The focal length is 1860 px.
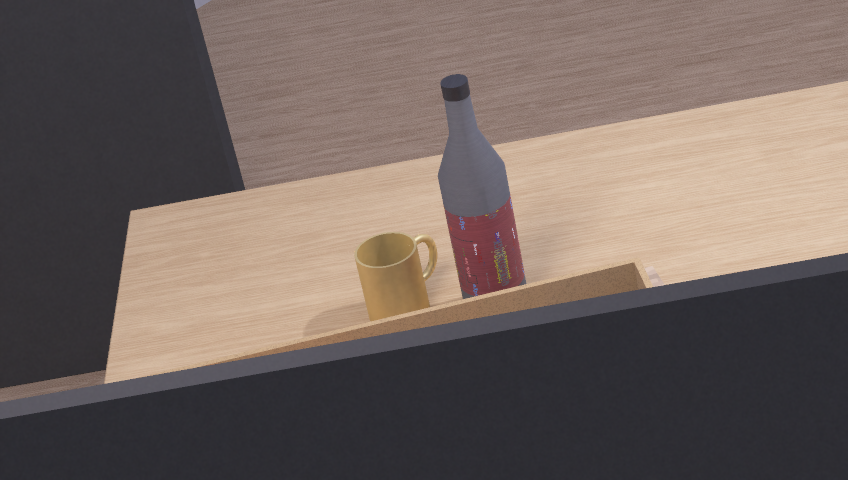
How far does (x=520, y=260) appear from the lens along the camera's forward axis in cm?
212.6

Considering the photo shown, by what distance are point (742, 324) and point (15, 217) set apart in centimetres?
214.7

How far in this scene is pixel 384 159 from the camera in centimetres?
385.2

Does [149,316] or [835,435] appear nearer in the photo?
[835,435]

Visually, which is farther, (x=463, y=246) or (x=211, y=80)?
(x=211, y=80)

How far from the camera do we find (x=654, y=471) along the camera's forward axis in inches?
52.82

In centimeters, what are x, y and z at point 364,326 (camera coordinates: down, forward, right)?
(9.5, 205.4, -6.6)

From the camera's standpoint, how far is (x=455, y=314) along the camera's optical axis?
2063 millimetres

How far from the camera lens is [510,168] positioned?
7.960ft

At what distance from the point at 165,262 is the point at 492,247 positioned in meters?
0.507

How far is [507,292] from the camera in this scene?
2.059 m

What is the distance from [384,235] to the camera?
218.3 cm

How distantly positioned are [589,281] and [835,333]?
2.599ft

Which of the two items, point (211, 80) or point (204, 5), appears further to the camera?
point (204, 5)

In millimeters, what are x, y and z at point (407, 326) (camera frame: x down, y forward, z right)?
(96, 2062, -18)

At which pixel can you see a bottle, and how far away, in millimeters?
[477, 201], 2050 millimeters

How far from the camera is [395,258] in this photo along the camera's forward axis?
86.65 inches

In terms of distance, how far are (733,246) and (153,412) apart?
3.484 ft
